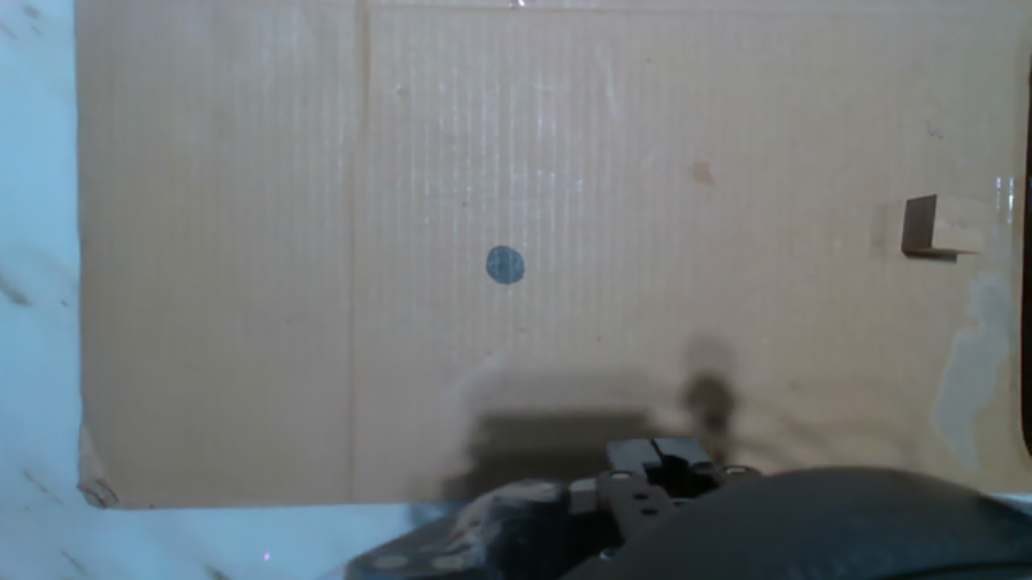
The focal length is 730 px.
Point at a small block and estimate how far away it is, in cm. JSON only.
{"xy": [947, 223], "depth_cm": 39.4}
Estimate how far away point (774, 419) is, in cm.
42.0
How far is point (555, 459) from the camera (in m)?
0.412
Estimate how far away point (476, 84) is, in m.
0.408
